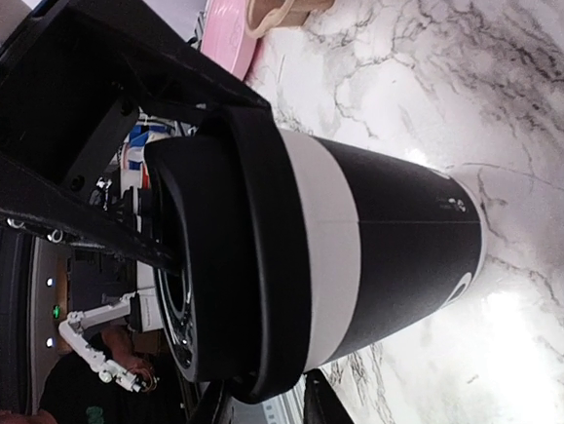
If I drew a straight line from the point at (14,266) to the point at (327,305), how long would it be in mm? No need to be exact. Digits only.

5149

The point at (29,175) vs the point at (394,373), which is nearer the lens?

point at (29,175)

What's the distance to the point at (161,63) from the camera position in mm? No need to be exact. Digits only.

89

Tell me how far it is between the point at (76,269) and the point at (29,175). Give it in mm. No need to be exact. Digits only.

3628

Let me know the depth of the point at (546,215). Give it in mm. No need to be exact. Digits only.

104

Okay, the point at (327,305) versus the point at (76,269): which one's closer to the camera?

point at (327,305)

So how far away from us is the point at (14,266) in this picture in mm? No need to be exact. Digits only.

3573

